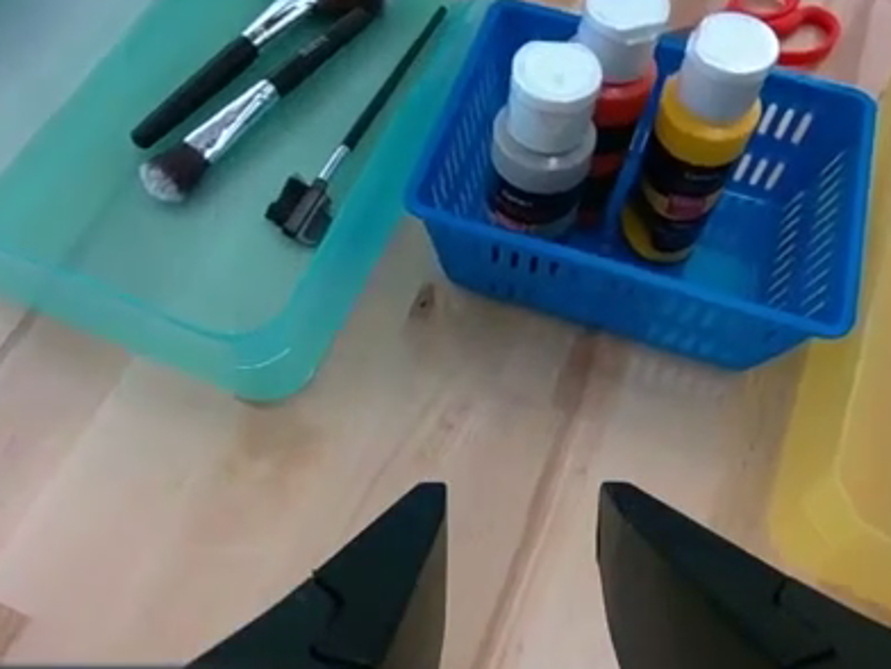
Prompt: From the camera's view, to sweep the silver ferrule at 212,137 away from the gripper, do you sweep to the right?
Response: No

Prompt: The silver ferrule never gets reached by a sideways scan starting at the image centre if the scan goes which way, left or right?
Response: Right

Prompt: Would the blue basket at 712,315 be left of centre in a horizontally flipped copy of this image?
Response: Yes

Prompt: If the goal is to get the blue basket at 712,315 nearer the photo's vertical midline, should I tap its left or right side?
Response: Right

